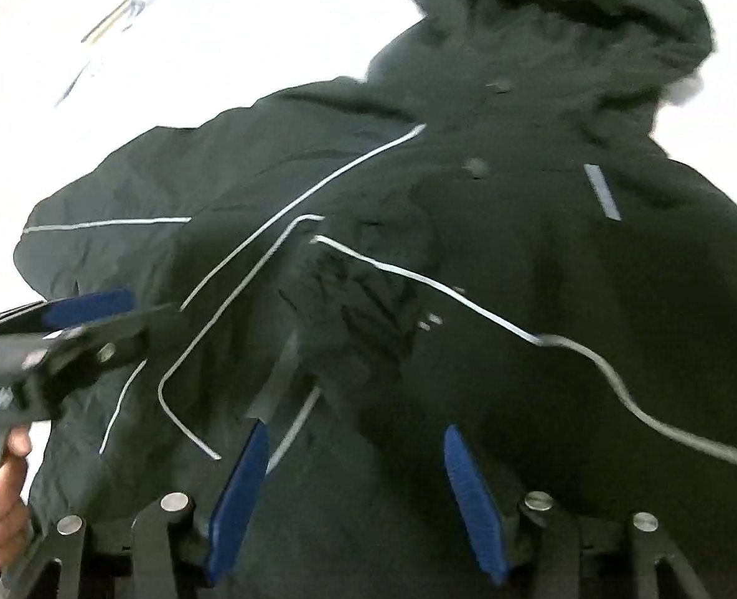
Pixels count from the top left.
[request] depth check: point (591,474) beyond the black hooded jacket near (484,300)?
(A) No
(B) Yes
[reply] A
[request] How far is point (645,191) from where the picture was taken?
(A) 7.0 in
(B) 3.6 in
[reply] A
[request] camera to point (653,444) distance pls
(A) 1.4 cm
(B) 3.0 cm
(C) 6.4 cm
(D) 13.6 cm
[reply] D
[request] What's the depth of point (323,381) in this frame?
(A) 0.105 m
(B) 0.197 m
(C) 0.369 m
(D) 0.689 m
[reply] B
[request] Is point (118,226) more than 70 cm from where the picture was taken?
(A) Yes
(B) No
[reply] B
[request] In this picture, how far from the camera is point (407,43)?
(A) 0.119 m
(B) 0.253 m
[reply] B
